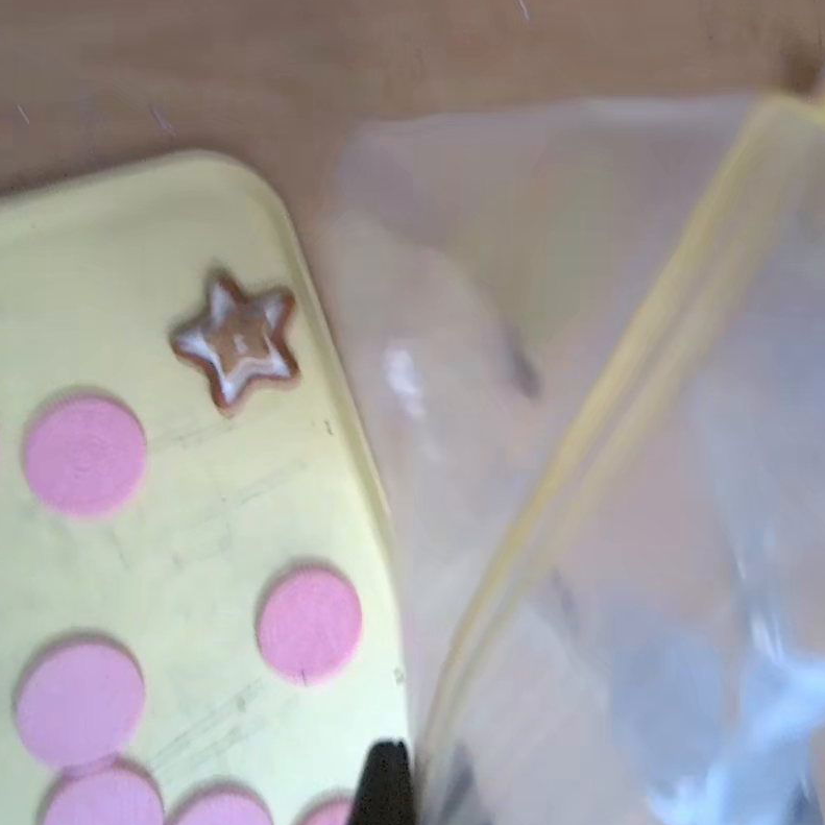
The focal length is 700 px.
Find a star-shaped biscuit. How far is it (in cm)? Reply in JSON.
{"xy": [236, 342], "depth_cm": 28.8}
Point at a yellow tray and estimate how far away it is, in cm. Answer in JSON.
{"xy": [26, 288], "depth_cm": 26.7}
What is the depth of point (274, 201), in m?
0.299
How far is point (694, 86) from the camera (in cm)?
37.4
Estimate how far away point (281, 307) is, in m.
0.295
